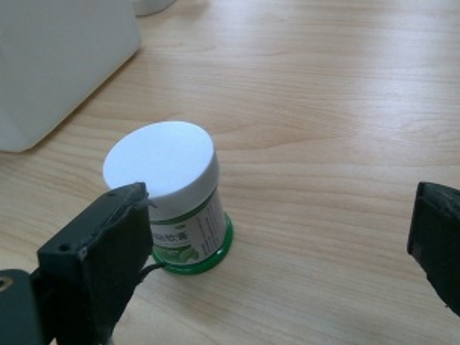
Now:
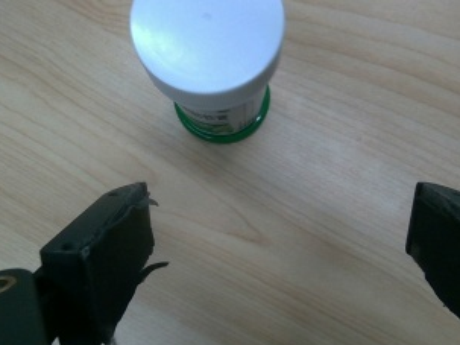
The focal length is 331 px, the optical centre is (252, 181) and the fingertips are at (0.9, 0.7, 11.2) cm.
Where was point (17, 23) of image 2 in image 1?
[32, 211]
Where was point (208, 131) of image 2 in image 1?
[177, 261]
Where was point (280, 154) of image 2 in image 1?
[247, 275]
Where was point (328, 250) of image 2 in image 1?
out of view
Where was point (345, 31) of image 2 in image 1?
[288, 175]
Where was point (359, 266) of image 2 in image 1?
out of view
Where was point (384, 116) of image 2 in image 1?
[337, 228]
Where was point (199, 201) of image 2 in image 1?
[172, 334]
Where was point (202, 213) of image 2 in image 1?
out of view
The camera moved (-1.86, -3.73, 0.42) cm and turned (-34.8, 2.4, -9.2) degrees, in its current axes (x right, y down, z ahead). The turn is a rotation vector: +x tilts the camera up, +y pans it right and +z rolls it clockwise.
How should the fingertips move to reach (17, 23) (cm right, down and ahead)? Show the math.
Match in image 1: (32, 211)
Lens distortion: small
Corrected for the turn = (32, 211) rotated by (34.8, -2.4, 9.2) degrees = (-17, -59)
Disparity in y = -59 - 23 = -82 px
Pixels from centre = -59 - 181 = -240 px
Depth = (focal length * move down - pixels from centre * move ahead) / disparity = (331 * (-3.73) - (-240) * 0.42) / (-82) = (-1234.63 - (-100.8)) / (-82) = -1133.83 / (-82) = 13.8 cm
Right of the camera ~ -9.9 cm
Down from the camera ~ -6.7 cm
Offset = (right, down, depth) - fingertips = (-9.9, -6.7, 13.8) - (0.9, 0.7, 11.2) = (-10.8, -7.4, 2.6) cm
Between the fingers? no
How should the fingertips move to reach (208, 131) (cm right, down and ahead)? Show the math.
Match in image 1: (177, 261)
Lens distortion: small
Corrected for the turn = (177, 261) rotated by (34.8, -2.4, 9.2) degrees = (162, 37)
Disparity in y = 37 - 131 = -94 px
Pixels from centre = 37 - 181 = -144 px
Depth = (focal length * move down - pixels from centre * move ahead) / disparity = (331 * (-3.73) - (-144) * 0.42) / (-94) = (-1234.63 - (-60.48)) / (-94) = -1174.15 / (-94) = 12.5 cm
Right of the camera = (x - centre x) * depth / focal length = (208 - 252) * 12.5 / 331 = -1.7 cm
Down from the camera = (y - centre y) * depth / focal length = (131 - 181) * 12.5 / 331 = -1.9 cm
Offset = (right, down, depth) - fingertips = (-1.7, -1.9, 12.5) - (0.9, 0.7, 11.2) = (-2.6, -2.6, 1.3) cm
Between the fingers? no
